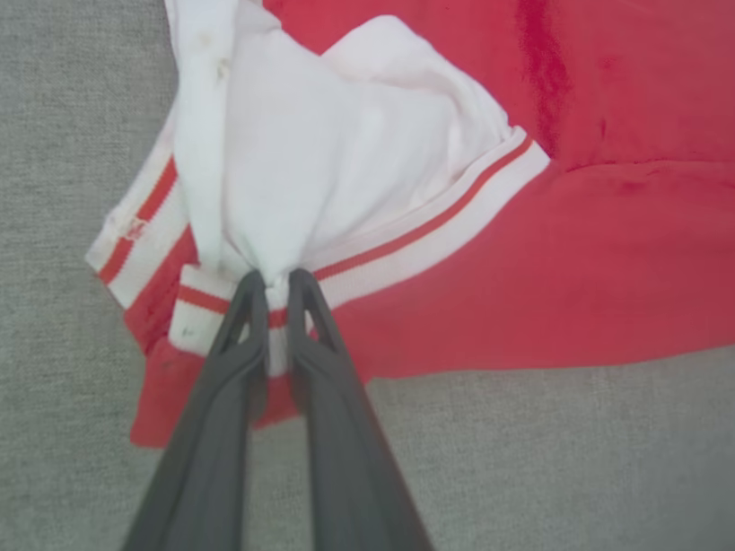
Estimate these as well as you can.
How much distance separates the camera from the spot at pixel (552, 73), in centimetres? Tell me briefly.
About 21.6 cm.

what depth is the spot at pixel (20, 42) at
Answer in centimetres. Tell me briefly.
About 13.6 cm from the camera.

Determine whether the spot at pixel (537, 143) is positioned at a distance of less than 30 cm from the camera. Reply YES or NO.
YES.

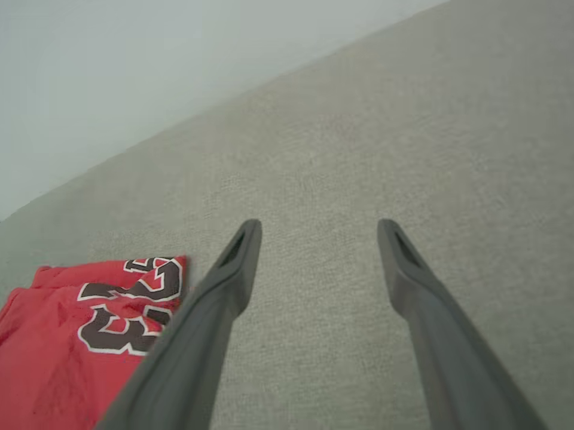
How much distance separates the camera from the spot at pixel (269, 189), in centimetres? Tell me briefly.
About 30.1 cm.

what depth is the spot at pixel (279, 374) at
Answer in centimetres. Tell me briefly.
About 19.4 cm from the camera.

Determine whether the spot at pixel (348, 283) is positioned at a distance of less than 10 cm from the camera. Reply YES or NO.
NO.

